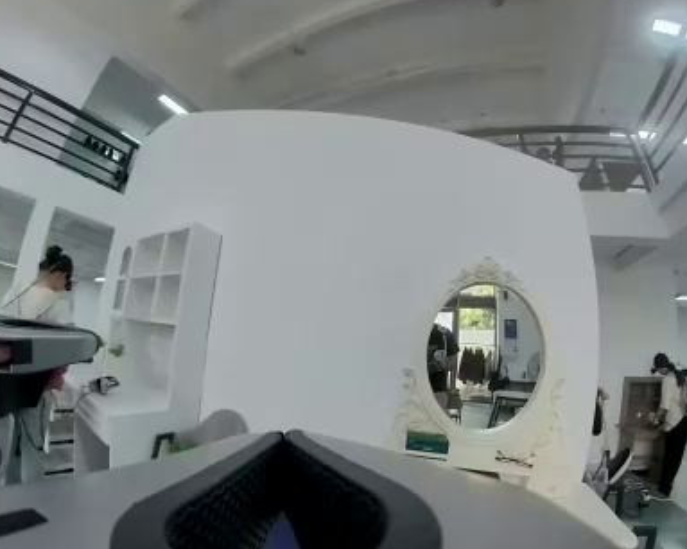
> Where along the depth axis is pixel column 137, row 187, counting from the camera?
That's 2.52 m.
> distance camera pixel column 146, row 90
I'd say 3.17 m.
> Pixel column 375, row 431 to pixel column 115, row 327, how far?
About 1.95 m.
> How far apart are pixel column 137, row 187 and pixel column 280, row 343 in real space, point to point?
I get 2.75 m.
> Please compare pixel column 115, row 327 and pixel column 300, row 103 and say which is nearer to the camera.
Pixel column 115, row 327 is nearer the lens.
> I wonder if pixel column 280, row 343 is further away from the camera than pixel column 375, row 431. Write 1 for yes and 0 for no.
1
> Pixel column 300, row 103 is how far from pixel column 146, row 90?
Just about 2.68 m.
